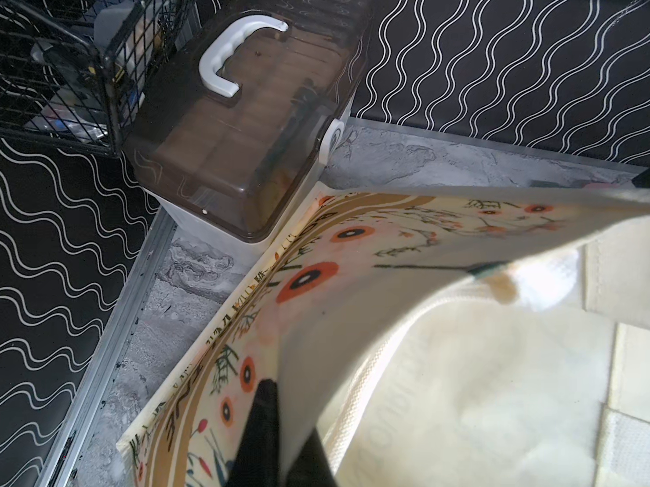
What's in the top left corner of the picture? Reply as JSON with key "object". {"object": "black wire basket"}
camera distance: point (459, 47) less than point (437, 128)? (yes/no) yes
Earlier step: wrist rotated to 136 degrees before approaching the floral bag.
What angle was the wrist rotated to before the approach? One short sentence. The wrist was rotated to 136 degrees.
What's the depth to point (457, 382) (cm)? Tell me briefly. It's 24.5 cm away.
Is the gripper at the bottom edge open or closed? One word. Closed
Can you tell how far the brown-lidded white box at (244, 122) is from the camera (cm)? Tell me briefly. It's roughly 28.7 cm from the lens.
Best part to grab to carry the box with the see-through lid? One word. Handle
